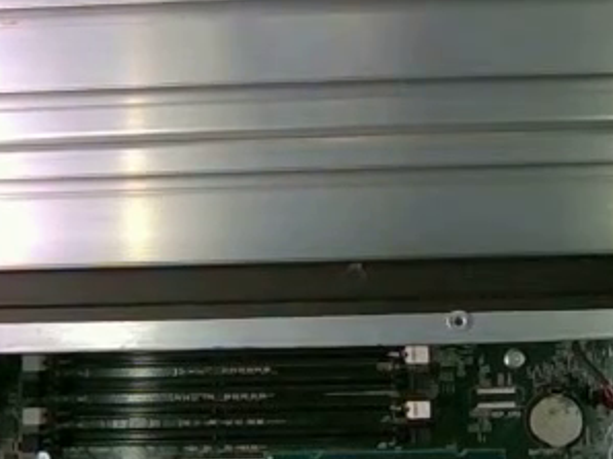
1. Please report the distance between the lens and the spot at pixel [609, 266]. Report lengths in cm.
17.6
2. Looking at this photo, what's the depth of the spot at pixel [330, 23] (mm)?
372
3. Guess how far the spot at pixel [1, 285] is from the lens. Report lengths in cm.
18.3
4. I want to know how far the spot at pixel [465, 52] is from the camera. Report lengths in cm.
36.7
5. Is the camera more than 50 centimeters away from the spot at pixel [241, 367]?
no
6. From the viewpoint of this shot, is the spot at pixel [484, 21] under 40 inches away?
yes
